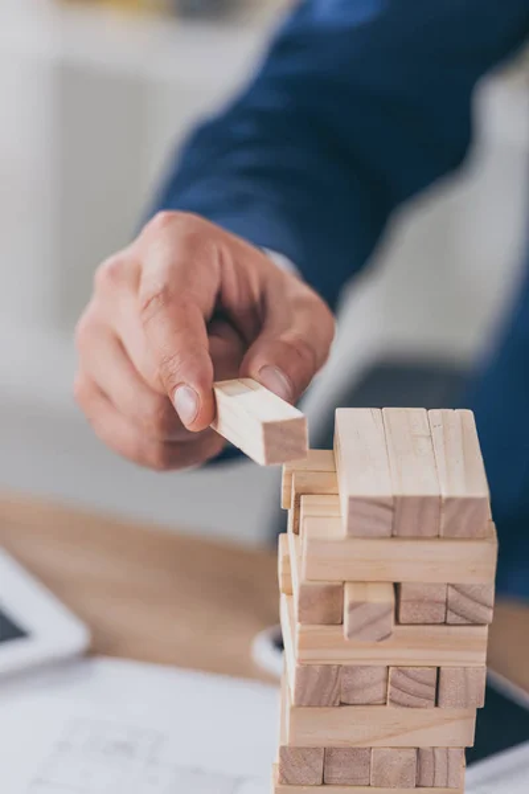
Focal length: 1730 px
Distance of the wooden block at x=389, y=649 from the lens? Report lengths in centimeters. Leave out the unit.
65.3
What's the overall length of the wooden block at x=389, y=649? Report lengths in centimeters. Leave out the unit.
7.5
